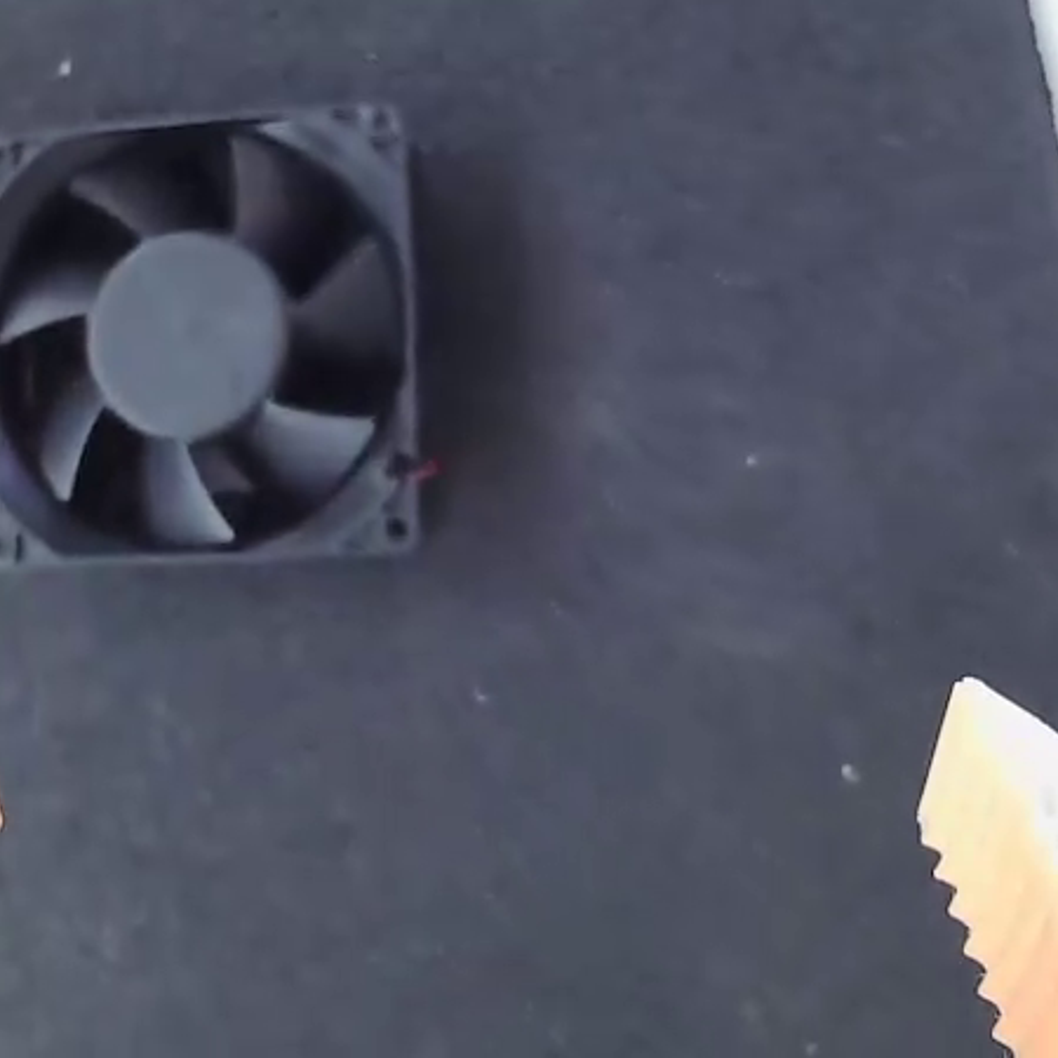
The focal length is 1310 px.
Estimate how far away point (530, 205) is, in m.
0.290
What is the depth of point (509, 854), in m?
0.296
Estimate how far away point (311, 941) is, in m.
0.297
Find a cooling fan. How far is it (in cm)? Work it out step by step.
Position in the image: (201, 389)
Opposite edges: (190, 123), (203, 558)
Span in the image = √((203 - 190)² + (558 - 123)²) = 435 px
Real span ≈ 9.2 cm
Distance from the camera = focal length · real span / span in the image = 1310 · 9.2 / 435 = 27.7 cm
